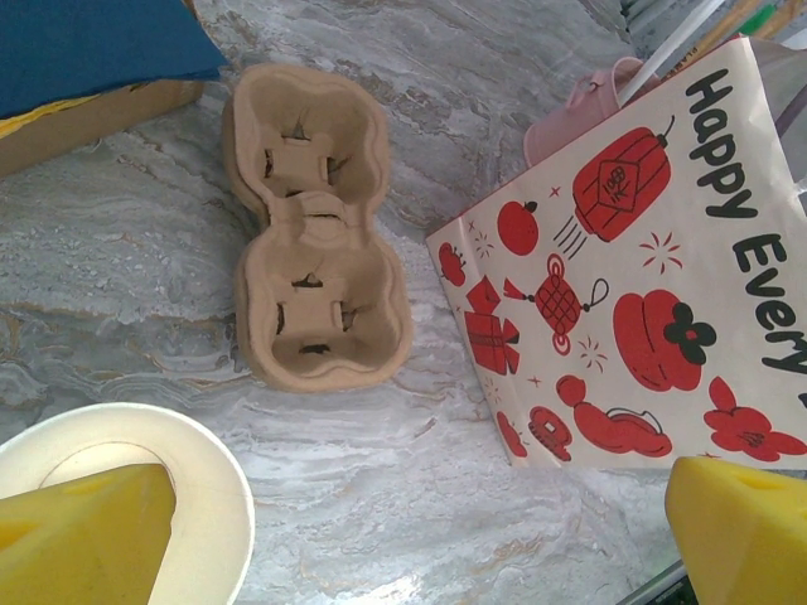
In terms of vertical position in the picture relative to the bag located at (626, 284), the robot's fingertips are further down.
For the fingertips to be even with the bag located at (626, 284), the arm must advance 168 millimeters.
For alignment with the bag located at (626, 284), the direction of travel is right.
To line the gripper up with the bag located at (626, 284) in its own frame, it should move 109 millimeters to the right and 30 millimeters down.
